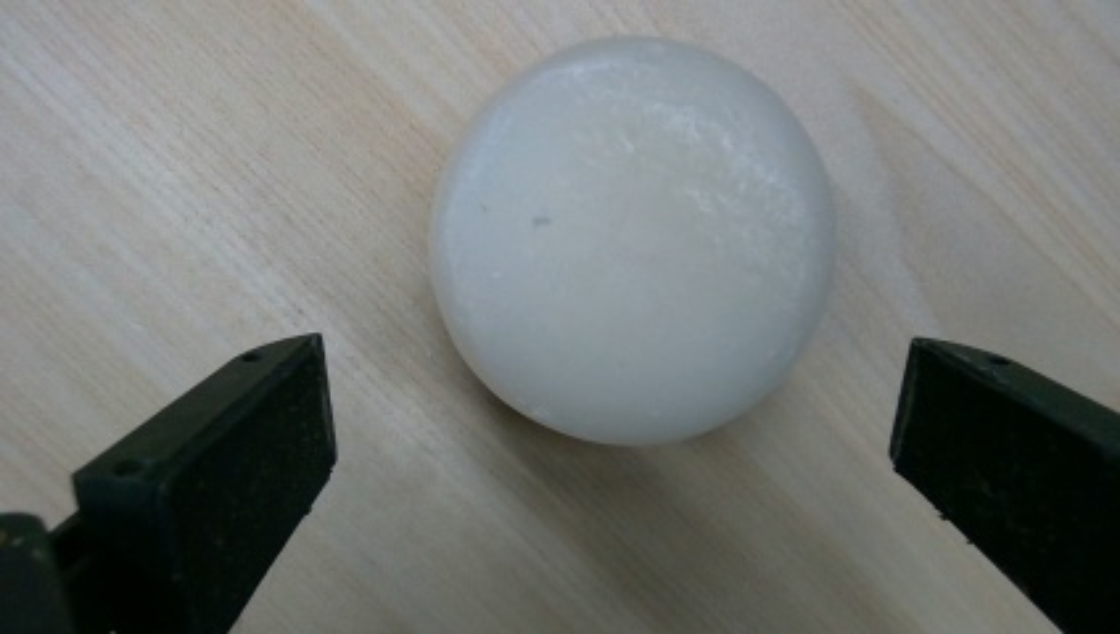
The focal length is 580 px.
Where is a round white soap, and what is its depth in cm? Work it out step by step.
Location: (635, 223)
Opposite edges: (528, 416), (738, 67)
Size in pixels = sqrt((738 - 528)**2 + (416 - 67)**2) = 407 px
Physical size ~ 6.4 cm
Distance from the camera = focal length * physical size / size in pixels = 580 * 6.4 / 407 = 9.1 cm
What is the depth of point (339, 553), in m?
0.128
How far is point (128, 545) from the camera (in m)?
0.055
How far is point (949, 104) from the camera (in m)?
0.120
